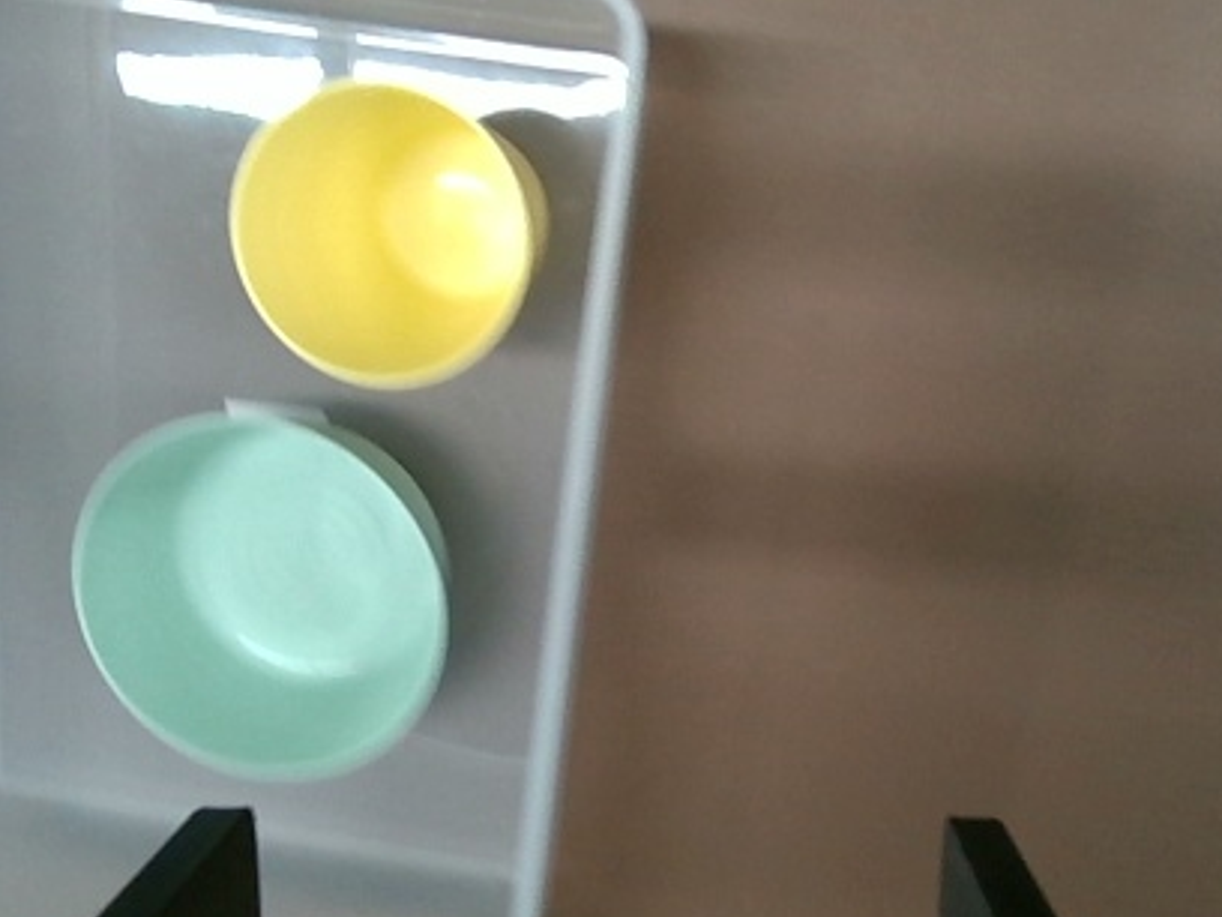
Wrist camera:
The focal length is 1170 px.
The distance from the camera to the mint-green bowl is 41.0 cm.
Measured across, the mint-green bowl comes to 11.7 cm.
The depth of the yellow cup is 35.6 cm.
